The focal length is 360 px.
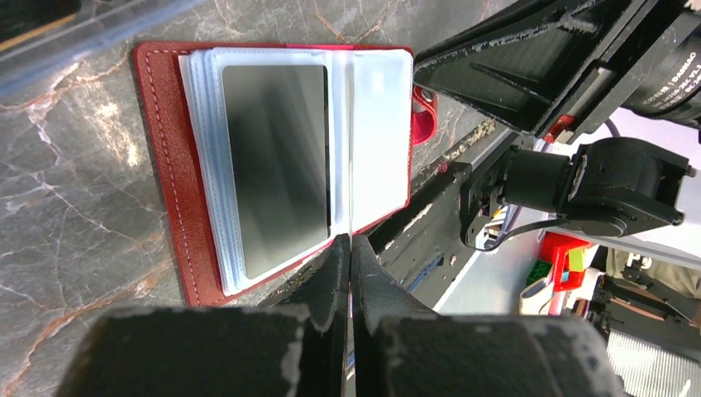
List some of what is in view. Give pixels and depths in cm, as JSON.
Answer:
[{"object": "open red wallet", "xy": [165, 165], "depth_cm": 12.5}]

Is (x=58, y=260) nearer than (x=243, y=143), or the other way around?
(x=58, y=260)

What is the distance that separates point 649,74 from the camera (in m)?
0.17

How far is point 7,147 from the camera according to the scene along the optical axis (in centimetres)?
9.4

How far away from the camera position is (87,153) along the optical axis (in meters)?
0.11

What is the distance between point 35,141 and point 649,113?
0.28 m

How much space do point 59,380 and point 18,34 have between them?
0.10 metres

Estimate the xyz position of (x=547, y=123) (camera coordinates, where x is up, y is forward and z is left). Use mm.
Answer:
(43, 202, -108)

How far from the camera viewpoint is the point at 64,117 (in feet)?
0.33

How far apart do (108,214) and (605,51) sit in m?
0.22

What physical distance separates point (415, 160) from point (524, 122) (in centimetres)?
7.7

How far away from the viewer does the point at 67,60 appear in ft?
0.33

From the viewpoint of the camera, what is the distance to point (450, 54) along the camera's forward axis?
201 mm

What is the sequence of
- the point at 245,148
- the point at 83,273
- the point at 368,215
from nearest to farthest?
1. the point at 83,273
2. the point at 245,148
3. the point at 368,215

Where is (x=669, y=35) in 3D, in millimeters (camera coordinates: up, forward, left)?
(72, 155, -136)

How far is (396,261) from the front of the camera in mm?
273

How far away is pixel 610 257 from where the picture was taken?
45.97 inches

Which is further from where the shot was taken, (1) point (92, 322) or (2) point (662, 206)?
(2) point (662, 206)
